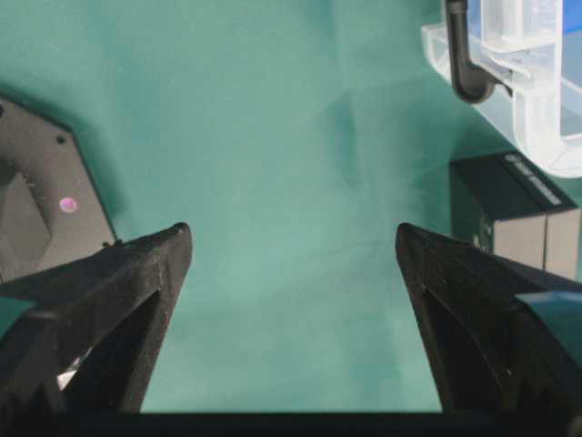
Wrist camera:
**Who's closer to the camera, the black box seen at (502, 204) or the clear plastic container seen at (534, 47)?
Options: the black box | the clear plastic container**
the clear plastic container

